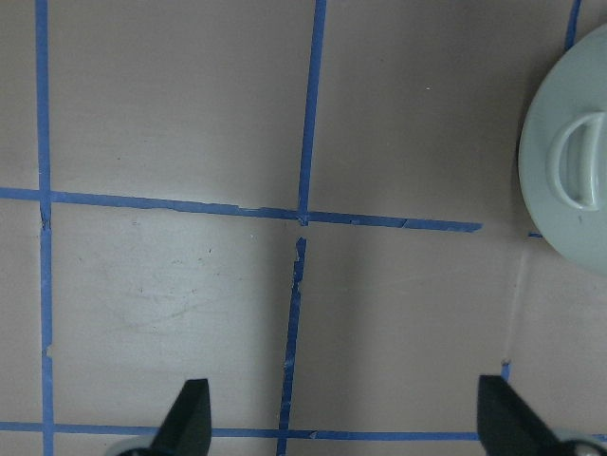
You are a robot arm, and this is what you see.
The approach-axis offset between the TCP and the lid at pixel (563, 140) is 17 centimetres.
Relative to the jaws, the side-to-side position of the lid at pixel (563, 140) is 17 centimetres right.
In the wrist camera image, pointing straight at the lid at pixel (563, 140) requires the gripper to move up.
